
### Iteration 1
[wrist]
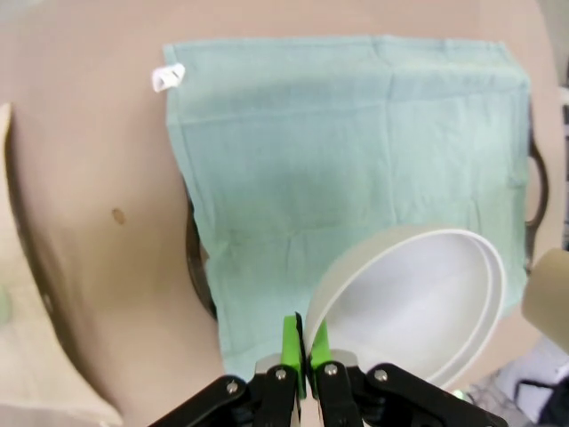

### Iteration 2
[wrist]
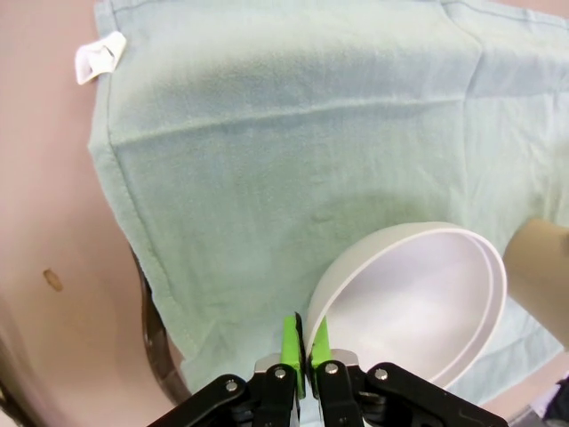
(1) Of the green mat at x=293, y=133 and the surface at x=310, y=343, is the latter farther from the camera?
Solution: no
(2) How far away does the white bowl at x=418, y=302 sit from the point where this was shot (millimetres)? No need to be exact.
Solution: Estimated at 164 millimeters.
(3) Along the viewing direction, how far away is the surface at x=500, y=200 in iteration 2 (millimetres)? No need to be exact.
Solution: Maybe 184 millimeters.
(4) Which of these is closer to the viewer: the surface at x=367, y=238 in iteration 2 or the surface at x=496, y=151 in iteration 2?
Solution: The surface at x=367, y=238 in iteration 2 is closest.
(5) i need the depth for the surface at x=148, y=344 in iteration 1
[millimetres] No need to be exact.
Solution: Maybe 302 millimeters.
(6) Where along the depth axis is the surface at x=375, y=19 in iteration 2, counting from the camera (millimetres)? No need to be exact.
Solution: Its depth is about 138 millimeters.
